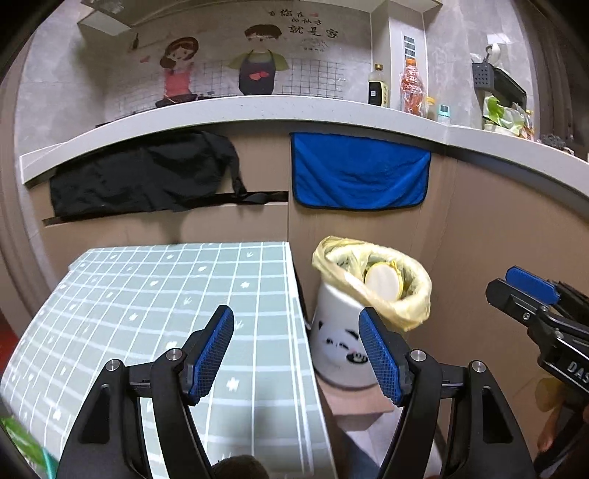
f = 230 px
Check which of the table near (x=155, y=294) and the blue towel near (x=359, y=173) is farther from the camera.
The blue towel

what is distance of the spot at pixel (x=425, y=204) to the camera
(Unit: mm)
Around 547 mm

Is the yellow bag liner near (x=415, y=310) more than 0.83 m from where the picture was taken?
No

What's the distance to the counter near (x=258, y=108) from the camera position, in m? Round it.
Around 0.38 m

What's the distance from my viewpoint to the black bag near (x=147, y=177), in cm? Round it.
Around 41 cm

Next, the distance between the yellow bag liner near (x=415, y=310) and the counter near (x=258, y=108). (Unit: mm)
Around 478 mm

